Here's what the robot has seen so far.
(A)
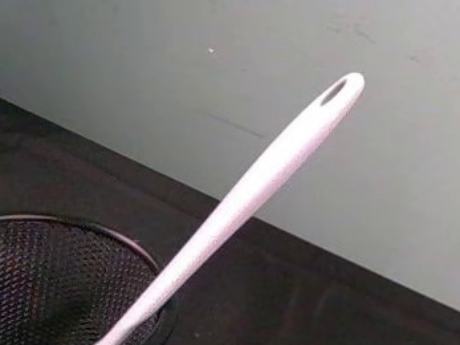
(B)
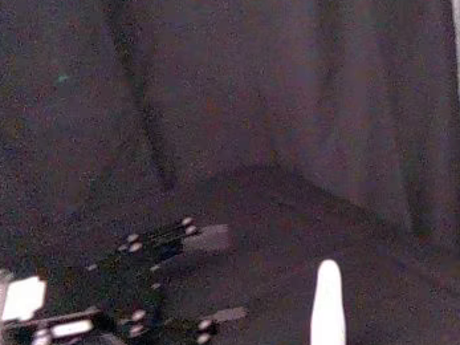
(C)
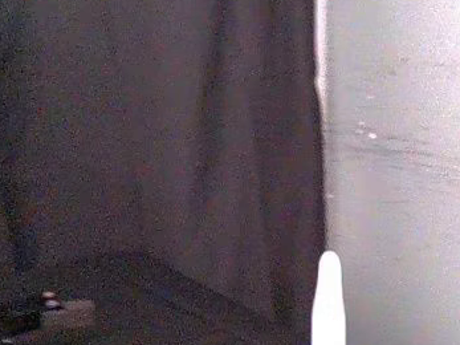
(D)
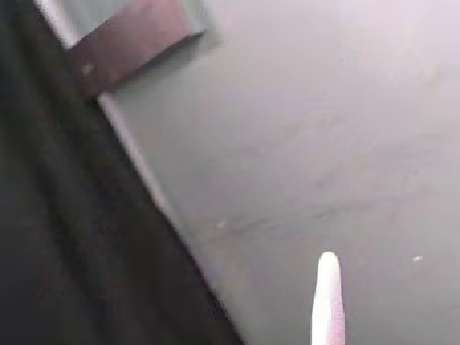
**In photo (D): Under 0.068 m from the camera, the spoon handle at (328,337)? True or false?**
False.

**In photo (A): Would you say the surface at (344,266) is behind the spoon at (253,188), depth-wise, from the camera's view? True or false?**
True.

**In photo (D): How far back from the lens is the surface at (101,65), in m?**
About 0.90 m from the camera.

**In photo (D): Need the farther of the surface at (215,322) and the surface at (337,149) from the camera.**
The surface at (215,322) is further away.

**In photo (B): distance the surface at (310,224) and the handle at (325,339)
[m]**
approx 0.50 m

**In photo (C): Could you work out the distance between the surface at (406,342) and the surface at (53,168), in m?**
Somewhere around 0.61 m.

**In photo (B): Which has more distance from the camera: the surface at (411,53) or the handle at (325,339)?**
The farther one is the surface at (411,53).

